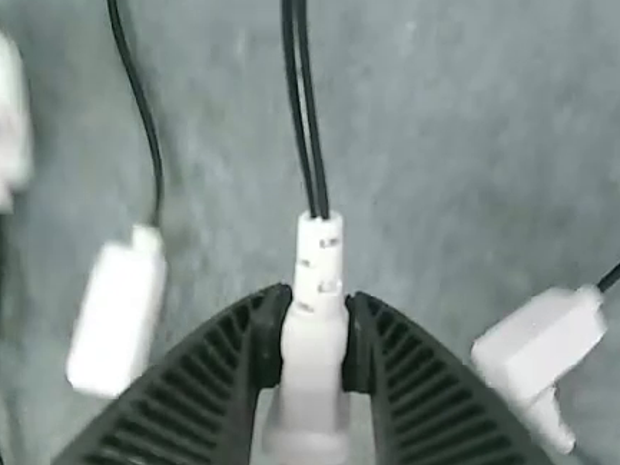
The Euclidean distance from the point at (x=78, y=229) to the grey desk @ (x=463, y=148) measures 16.4 cm.
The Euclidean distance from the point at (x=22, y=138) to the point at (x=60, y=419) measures 10.6 cm.
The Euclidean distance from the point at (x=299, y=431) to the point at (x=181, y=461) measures 3.3 cm.
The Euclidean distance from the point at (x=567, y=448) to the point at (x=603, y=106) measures 15.9 cm.
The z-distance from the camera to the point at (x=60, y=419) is 25.6 cm.
